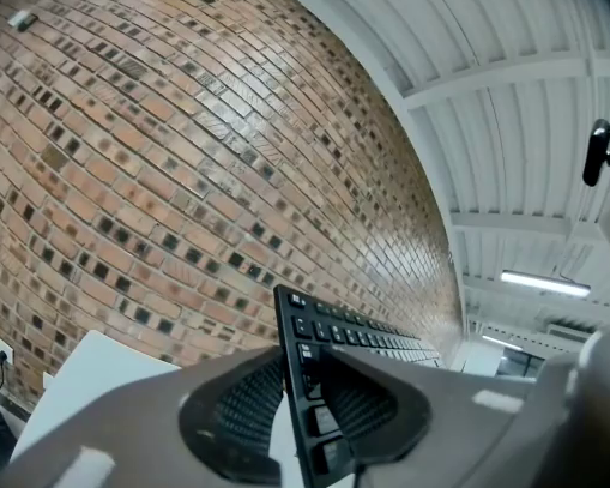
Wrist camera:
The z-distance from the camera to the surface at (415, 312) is 137.3 cm.
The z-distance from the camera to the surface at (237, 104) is 50.7 cm.
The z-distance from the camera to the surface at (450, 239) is 175.1 cm.
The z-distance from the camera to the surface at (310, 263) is 70.9 cm.
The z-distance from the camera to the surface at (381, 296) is 102.6 cm.
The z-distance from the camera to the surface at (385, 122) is 94.7 cm.
